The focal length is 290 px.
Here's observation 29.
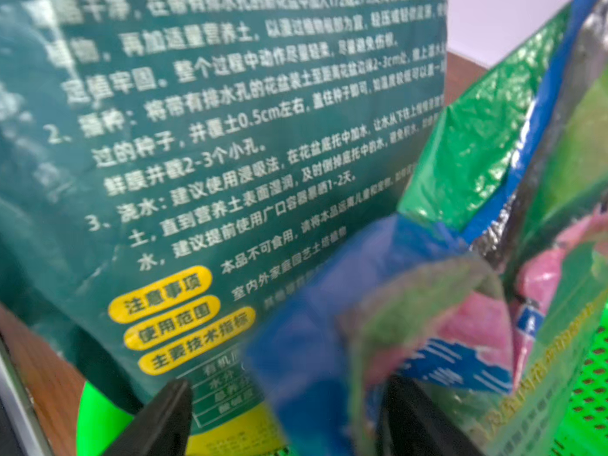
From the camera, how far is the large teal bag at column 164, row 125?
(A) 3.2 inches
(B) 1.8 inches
A
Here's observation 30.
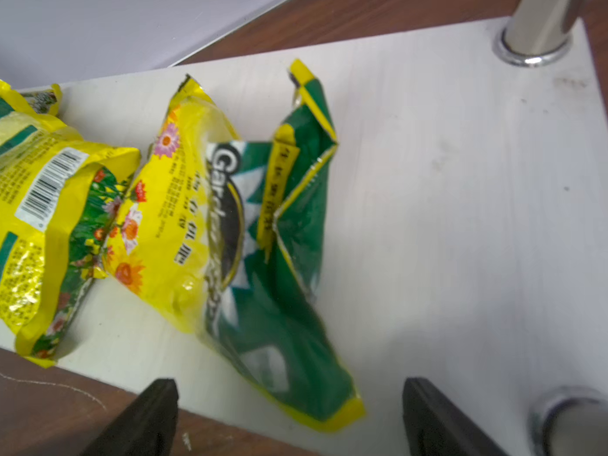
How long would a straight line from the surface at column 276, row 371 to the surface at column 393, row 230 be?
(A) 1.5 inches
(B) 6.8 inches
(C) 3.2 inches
C
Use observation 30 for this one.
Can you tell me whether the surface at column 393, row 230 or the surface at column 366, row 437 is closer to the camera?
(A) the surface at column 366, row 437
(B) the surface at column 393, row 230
A
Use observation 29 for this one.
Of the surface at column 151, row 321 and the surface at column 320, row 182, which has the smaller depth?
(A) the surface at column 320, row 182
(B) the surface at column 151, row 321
B
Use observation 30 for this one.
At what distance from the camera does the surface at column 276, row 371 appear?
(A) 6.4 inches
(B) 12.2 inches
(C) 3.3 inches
C
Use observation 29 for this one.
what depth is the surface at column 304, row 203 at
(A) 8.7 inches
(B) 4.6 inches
B
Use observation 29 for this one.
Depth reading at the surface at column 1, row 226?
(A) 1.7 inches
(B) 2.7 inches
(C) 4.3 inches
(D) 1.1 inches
B
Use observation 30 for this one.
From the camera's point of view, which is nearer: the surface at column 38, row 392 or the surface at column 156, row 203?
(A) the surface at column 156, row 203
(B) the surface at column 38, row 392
A
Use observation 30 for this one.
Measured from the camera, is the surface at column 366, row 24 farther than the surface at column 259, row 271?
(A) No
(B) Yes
B
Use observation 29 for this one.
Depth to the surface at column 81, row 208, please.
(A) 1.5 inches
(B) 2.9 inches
B
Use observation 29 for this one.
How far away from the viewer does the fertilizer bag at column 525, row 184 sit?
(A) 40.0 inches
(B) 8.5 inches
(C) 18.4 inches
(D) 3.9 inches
D
